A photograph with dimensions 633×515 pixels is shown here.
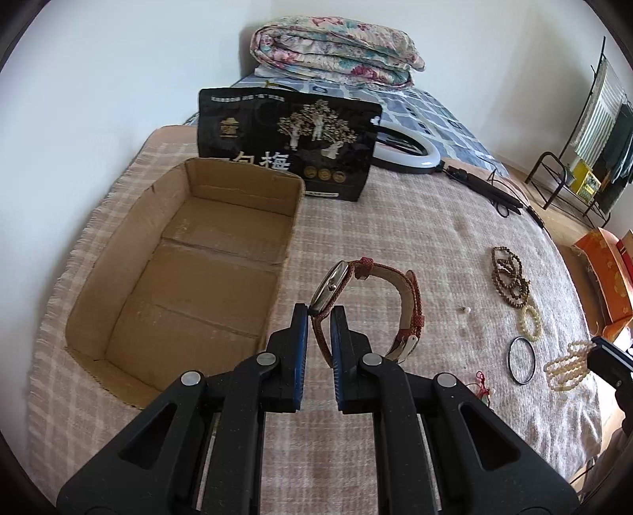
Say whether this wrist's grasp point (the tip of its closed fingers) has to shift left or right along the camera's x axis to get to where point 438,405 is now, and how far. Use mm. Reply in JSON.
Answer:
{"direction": "right", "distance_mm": 37}

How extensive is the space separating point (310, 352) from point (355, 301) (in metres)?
0.07

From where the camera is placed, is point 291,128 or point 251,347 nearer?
point 251,347

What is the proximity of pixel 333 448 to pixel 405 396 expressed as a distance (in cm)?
16.3

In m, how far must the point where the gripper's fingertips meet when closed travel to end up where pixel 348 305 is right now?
0.12

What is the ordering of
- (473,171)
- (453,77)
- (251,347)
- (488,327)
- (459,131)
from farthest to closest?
(453,77) → (459,131) → (473,171) → (488,327) → (251,347)

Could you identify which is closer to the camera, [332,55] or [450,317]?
[450,317]

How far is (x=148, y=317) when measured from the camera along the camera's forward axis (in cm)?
19.8

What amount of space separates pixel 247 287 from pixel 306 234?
0.337 feet

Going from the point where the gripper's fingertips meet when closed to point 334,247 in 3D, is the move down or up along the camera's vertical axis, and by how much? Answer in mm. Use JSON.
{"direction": "up", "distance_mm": 39}

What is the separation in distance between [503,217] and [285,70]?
0.96 meters

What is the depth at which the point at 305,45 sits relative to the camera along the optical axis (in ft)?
2.43

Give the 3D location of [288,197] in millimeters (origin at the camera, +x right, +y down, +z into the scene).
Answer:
(-35, -63, 288)

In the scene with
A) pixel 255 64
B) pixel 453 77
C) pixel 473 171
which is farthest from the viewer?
pixel 453 77

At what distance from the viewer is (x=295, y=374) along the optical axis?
0.07 m

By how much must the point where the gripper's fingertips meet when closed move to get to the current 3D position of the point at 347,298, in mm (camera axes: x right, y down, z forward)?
(32, 16, 124)

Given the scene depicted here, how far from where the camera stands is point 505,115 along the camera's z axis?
1.22 meters

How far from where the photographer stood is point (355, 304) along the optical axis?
0.823ft

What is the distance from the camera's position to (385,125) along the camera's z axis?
567mm

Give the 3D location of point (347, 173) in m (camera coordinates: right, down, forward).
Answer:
(0.040, -0.102, 0.312)

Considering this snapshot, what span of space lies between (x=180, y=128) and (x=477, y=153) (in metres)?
0.88

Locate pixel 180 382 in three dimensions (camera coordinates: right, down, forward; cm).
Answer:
(-4.5, 4.4, 6.3)

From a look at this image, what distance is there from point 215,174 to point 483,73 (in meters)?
1.82

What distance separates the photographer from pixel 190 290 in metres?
0.23

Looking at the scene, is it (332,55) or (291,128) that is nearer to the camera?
(291,128)

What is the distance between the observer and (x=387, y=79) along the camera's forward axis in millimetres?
859

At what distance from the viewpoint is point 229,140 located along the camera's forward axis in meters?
0.28
